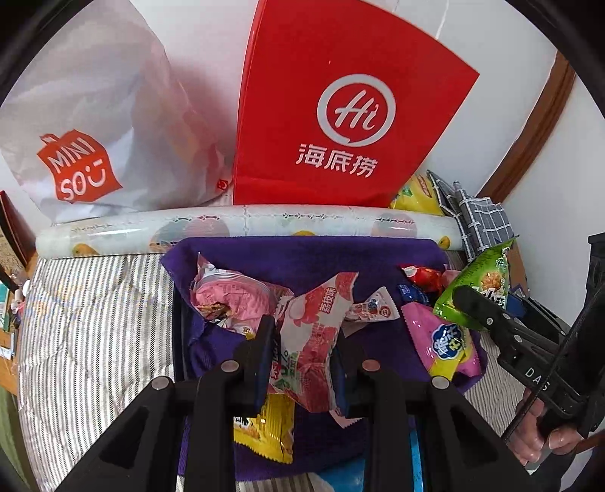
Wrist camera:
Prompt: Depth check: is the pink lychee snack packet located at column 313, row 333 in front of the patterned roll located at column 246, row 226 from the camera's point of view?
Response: yes

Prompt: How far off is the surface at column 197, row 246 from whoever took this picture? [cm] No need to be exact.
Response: 20 cm or so.

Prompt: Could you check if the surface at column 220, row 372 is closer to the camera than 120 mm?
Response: yes

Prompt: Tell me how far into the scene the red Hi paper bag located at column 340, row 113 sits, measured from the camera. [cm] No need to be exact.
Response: It's roughly 19 cm from the lens.

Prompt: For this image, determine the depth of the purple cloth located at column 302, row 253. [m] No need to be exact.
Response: About 0.25 m.

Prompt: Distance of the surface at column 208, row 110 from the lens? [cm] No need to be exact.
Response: Depth: 25 cm.

